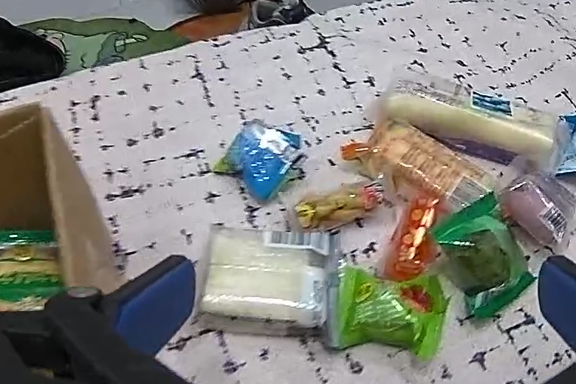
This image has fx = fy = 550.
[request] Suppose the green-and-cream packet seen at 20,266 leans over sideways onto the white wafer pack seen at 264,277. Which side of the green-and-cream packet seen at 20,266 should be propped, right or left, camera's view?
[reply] right
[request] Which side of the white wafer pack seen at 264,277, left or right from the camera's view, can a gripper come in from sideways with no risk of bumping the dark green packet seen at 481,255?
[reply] left
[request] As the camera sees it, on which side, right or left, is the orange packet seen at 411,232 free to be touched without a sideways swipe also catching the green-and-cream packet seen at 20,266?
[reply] right
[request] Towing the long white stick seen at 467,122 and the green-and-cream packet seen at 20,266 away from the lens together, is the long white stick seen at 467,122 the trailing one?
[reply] no
